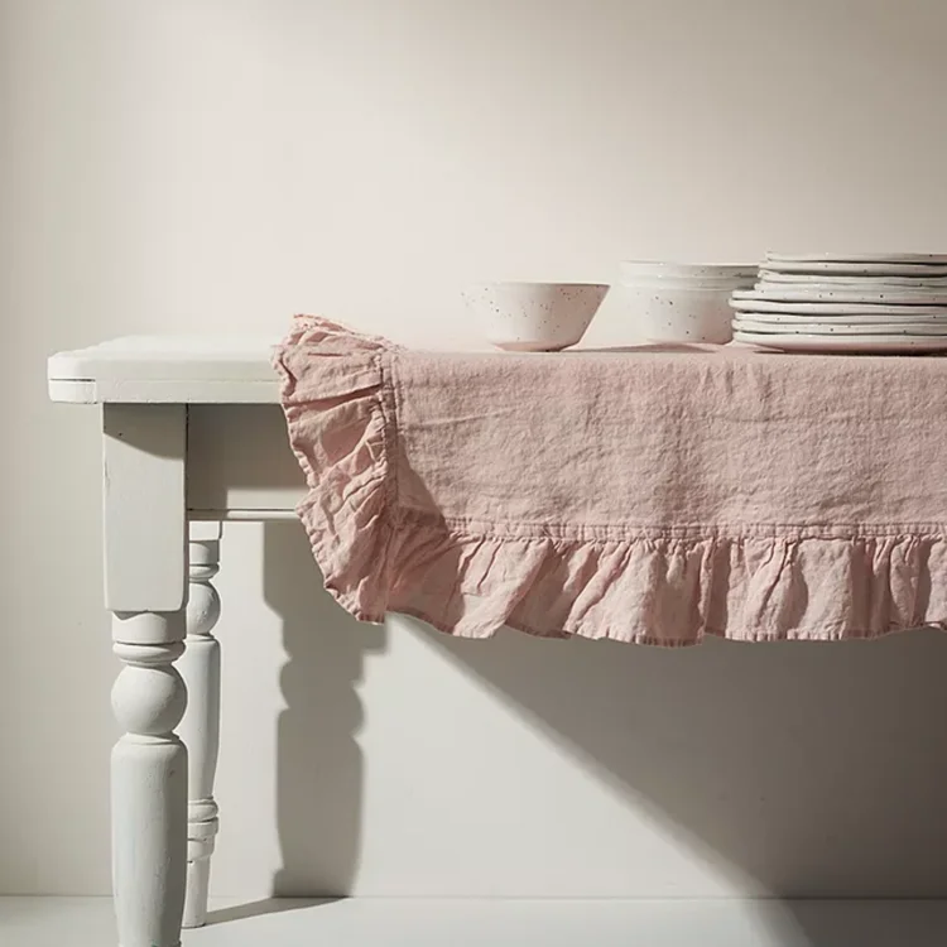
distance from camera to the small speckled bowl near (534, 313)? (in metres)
around 2.53 m
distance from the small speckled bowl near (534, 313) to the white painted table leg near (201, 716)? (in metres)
around 0.73 m
